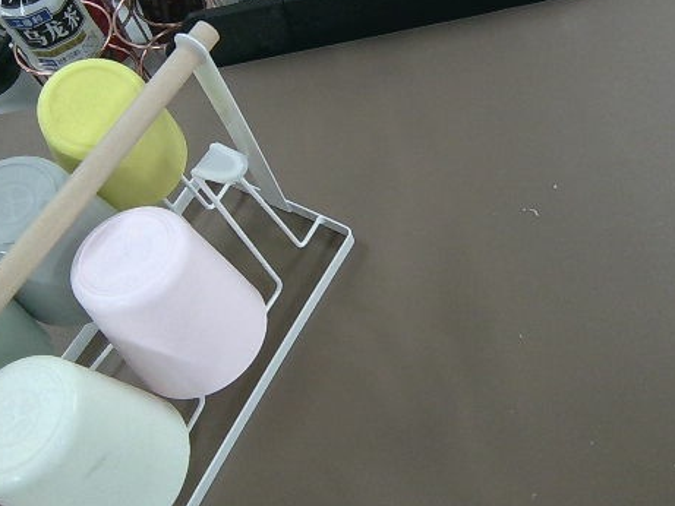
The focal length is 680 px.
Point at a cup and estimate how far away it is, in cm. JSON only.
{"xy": [182, 316], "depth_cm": 30.9}
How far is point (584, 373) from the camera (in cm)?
42.0
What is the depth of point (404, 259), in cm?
46.7
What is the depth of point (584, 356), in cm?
42.5
